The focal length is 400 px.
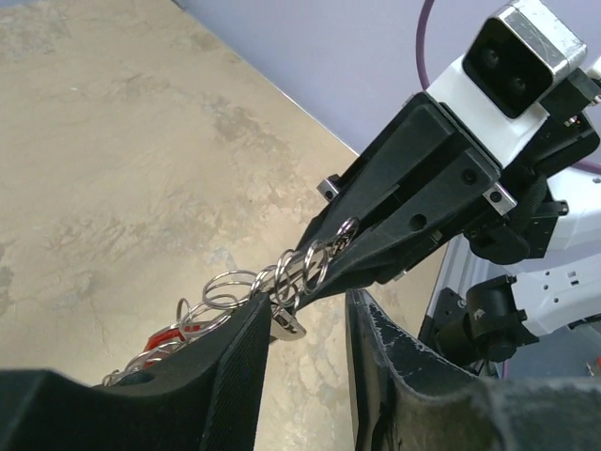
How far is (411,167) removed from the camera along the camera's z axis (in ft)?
0.65

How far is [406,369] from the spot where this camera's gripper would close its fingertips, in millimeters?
73

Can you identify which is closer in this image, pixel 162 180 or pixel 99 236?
pixel 99 236

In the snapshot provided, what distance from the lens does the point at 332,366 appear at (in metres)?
0.48

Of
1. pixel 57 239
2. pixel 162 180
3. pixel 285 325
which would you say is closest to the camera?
pixel 285 325

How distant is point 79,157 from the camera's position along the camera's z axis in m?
0.48

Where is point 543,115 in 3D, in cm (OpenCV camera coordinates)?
(12.3, -5.6, 19.3)

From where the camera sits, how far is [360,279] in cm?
22.8

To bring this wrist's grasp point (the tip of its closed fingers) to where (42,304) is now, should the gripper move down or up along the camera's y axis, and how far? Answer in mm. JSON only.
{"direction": "down", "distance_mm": 47}

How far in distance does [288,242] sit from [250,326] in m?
0.44

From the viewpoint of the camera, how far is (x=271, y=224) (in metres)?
0.56

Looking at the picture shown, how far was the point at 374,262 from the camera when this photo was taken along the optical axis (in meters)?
0.21

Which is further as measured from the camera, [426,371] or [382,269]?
[382,269]

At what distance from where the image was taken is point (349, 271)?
200 mm

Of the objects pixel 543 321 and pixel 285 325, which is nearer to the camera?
pixel 285 325

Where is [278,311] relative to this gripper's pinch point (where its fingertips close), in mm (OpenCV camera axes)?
(-14, 11, 23)

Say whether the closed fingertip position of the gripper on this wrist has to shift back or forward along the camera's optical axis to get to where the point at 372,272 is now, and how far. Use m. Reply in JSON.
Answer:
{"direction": "forward", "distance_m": 0.083}

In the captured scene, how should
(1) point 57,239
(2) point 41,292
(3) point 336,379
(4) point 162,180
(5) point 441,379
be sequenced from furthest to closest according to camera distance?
(4) point 162,180, (3) point 336,379, (1) point 57,239, (2) point 41,292, (5) point 441,379

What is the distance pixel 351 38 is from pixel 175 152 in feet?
1.16

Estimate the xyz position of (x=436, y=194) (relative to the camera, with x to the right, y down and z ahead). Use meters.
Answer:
(0.067, -0.015, 0.193)

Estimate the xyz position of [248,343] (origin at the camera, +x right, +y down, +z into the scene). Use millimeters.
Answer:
(-13, 29, 101)

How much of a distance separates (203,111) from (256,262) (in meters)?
0.26

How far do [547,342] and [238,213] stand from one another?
589 mm

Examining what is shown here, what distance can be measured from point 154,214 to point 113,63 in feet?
0.83

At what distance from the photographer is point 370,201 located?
0.20 metres

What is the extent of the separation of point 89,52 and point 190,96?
13.8 cm

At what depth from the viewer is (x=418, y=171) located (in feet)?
0.66
